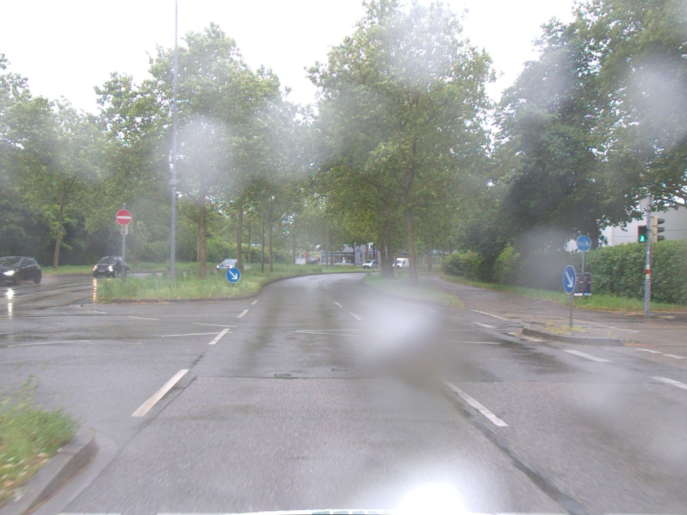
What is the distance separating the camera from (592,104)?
39.4 meters

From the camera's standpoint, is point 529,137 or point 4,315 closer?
point 4,315

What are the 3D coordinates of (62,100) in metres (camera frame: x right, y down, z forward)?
(-21.09, -11.22, 51.49)

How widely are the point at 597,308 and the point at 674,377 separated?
52.7 feet

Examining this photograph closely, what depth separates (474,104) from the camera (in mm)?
38463

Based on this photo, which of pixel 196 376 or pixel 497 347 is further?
pixel 497 347

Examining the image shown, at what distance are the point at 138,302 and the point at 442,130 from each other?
62.7 ft

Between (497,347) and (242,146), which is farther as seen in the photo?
(242,146)

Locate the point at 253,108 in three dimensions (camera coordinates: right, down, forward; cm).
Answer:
(-440, -690, 3354)

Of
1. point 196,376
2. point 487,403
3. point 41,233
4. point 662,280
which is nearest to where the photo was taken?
point 487,403

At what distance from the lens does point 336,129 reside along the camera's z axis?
36.9 meters

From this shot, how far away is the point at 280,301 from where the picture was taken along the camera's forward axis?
91.4ft

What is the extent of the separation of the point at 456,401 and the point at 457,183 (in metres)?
27.7

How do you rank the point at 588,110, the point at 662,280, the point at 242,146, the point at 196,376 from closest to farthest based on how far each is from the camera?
1. the point at 196,376
2. the point at 662,280
3. the point at 242,146
4. the point at 588,110

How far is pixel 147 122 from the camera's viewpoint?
37513 millimetres

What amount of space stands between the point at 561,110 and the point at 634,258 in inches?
584

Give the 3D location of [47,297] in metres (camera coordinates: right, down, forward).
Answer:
(-11.38, 1.46, 26.43)

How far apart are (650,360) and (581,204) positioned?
30.7 meters

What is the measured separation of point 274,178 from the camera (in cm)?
4158

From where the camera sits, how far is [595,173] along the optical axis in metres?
33.5

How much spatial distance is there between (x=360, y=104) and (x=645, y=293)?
14671 mm

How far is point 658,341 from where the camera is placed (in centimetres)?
1443

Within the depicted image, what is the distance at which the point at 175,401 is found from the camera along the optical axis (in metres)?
7.19
